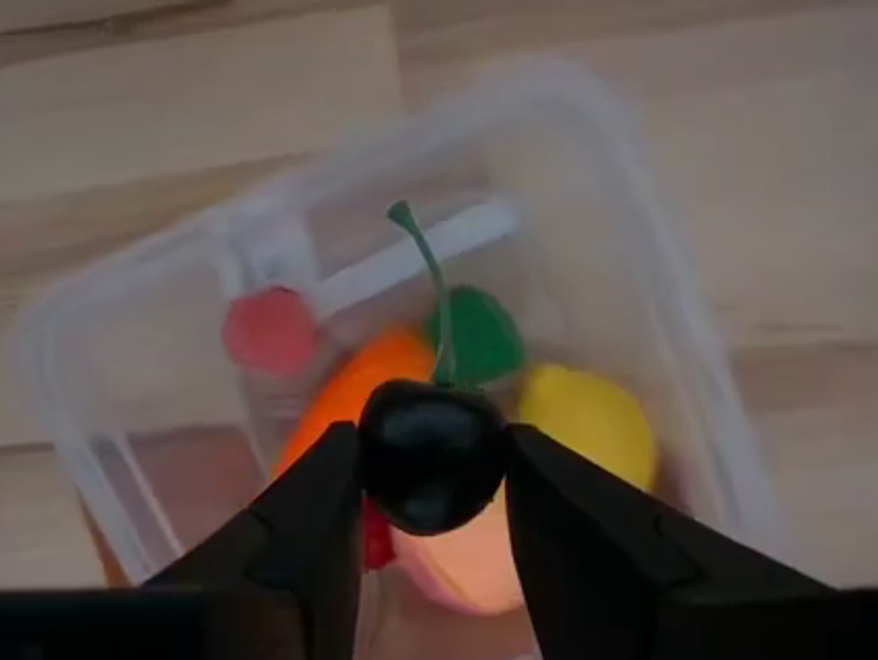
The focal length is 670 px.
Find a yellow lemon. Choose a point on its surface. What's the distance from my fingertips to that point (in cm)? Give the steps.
Where the fingertips would meet: at (434, 463), depth ≈ 11.0 cm
Yellow lemon: at (586, 413), depth ≈ 20.1 cm
Forward = object depth - fingertip depth = 20.1 - 11.0 = 9.1 cm
Right of the fingertips ≈ 5.4 cm
Down from the fingertips ≈ 0.1 cm
Straight-line distance = √(forward² + right² + down²) = √(9.1² + 5.4² + 0.1²) = 10.6 cm
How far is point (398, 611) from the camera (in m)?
0.261
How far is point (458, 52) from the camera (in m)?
0.215
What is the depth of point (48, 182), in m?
0.235
